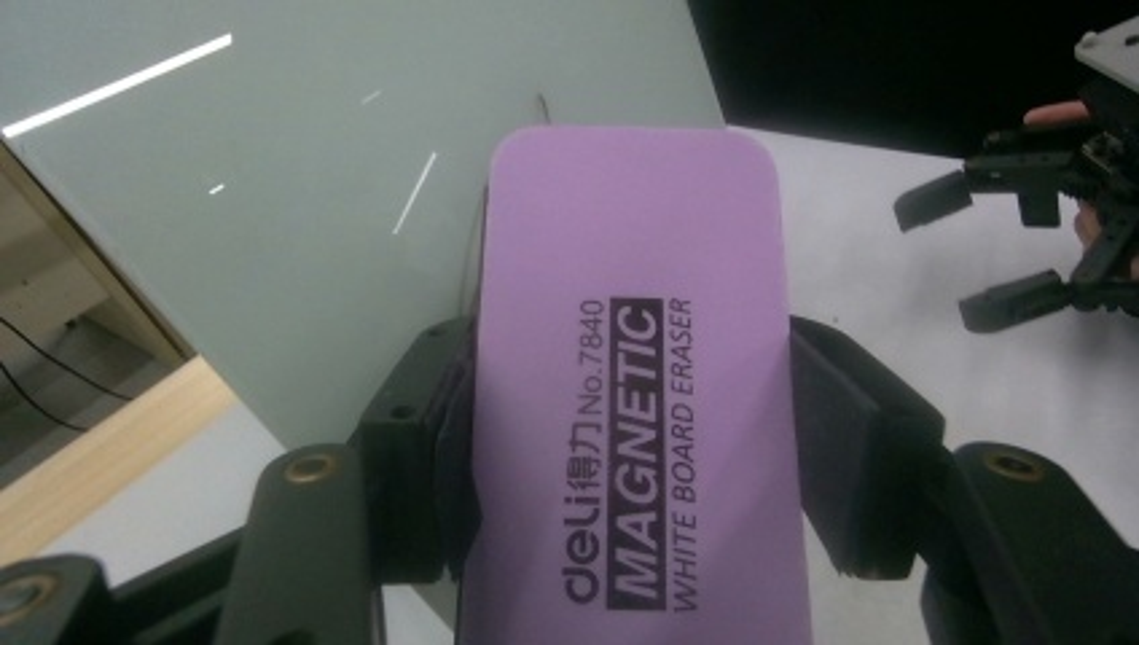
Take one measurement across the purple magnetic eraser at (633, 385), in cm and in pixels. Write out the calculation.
Real size ~ 4.5 cm
Opposite edges: (476, 385), (788, 385)
Apparent size = 788 - 476 = 312 px
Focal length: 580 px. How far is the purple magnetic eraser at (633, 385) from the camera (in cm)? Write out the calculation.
Depth = focal length * real size / apparent size = 580 * 4.5 / 312 = 8.4 cm
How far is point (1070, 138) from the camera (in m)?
0.309
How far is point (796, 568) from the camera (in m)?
0.079
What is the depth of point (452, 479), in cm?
7.2
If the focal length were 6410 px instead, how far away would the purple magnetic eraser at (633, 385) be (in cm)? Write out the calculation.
Depth = focal length * real size / apparent size = 6410 * 4.5 / 312 = 92.5 cm
